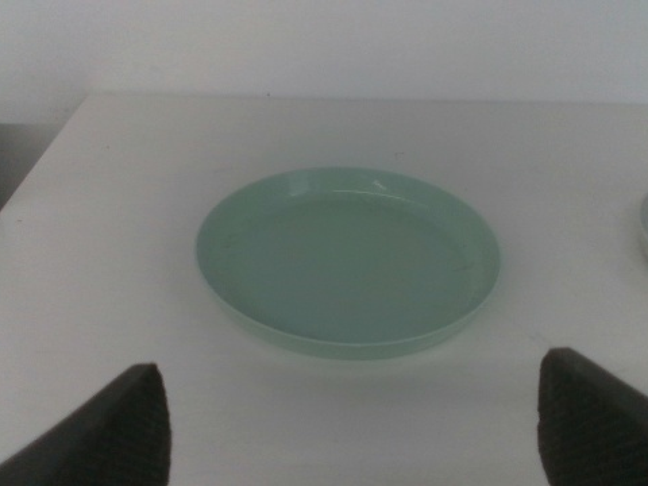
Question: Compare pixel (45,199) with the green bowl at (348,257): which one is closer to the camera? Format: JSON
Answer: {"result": "green bowl at (348,257)"}

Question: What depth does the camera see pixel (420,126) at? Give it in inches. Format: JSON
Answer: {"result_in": 22.1}

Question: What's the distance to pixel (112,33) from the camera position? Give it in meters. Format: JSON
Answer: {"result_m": 0.580}

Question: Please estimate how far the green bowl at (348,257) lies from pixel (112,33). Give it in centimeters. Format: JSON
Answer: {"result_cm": 35.5}

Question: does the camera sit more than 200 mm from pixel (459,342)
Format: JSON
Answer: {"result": true}

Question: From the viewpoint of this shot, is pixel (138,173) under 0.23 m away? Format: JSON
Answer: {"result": false}

